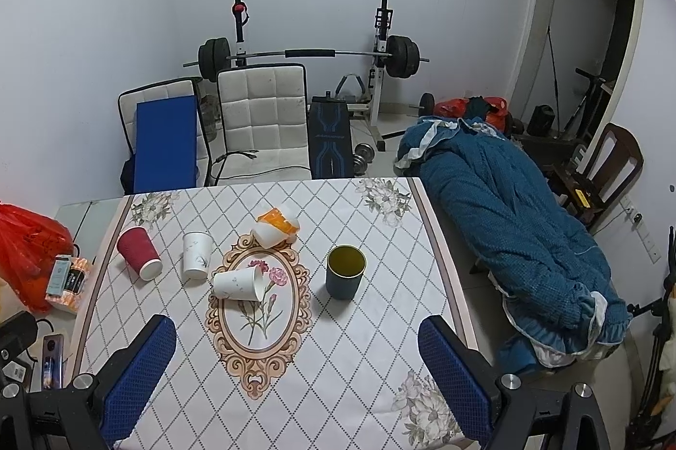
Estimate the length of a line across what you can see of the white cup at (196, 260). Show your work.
True span: about 11.2 cm
Edges: (195, 282), (198, 232)
Span in pixels = sqrt((198 - 195)^2 + (282 - 232)^2) = 50 px
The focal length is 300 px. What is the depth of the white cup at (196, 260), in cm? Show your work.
Depth = focal length * true span / span in pixels = 300 * 11.2 / 50 = 67.2 cm
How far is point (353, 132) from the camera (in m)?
2.307
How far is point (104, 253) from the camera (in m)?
0.694
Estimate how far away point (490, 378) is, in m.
0.068
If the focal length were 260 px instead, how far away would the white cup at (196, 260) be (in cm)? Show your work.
Depth = focal length * true span / span in pixels = 260 * 11.2 / 50 = 58.2 cm
